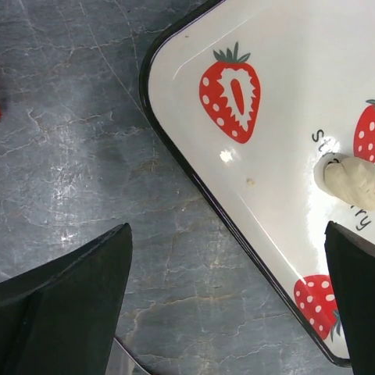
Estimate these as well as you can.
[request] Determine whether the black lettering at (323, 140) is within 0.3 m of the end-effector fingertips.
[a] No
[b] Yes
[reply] [b] Yes
